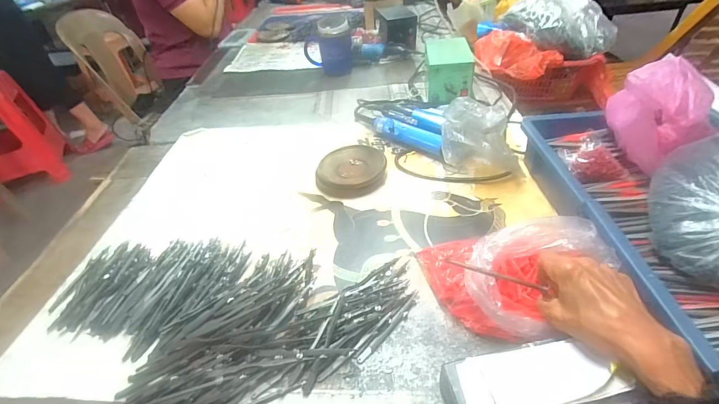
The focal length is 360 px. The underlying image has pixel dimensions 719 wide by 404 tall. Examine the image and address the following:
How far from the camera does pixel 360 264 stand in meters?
0.485

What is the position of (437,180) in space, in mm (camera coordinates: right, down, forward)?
(130, -35, 599)

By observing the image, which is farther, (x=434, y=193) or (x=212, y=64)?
(x=212, y=64)

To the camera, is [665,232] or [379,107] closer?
[665,232]

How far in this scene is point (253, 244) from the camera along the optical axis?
516mm

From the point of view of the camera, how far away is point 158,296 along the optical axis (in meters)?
0.437

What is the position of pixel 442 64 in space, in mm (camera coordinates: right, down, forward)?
(167, -279, 730)

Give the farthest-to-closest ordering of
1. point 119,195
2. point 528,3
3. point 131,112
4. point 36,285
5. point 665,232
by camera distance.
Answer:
point 131,112
point 528,3
point 119,195
point 36,285
point 665,232

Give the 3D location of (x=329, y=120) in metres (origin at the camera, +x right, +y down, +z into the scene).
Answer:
(-0.067, -0.180, 0.800)

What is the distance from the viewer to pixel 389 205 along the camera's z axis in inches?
22.25

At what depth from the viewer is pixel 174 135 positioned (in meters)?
0.795

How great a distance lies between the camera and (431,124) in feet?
2.184

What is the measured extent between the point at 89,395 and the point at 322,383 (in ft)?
0.780

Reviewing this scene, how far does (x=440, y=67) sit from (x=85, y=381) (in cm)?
74.0

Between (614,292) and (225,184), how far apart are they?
1.880 feet

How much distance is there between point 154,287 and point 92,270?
11.9 cm

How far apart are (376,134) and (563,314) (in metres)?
0.488

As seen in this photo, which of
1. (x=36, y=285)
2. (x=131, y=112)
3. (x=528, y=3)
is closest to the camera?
(x=36, y=285)

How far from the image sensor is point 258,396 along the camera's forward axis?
35.5 cm

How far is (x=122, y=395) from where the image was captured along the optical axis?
1.198 feet

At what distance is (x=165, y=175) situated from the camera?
66.2 centimetres

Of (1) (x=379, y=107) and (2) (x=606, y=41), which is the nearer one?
(1) (x=379, y=107)

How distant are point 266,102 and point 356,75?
255 mm
